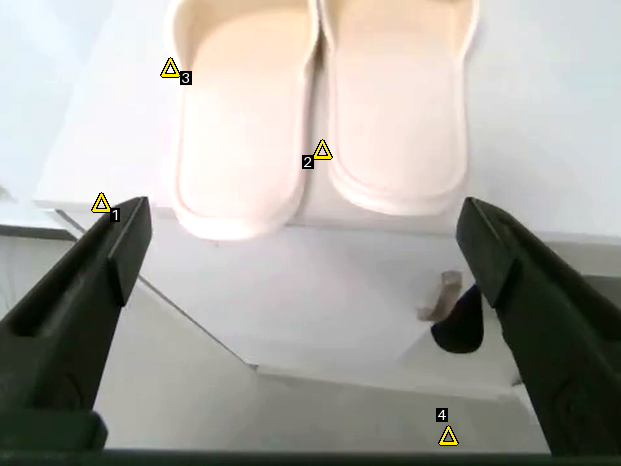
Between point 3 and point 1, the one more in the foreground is point 1.
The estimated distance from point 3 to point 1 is 12.2 centimeters.
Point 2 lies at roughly 27.1 centimeters from the camera.
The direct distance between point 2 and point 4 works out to 75.4 centimeters.
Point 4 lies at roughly 82.6 centimeters from the camera.
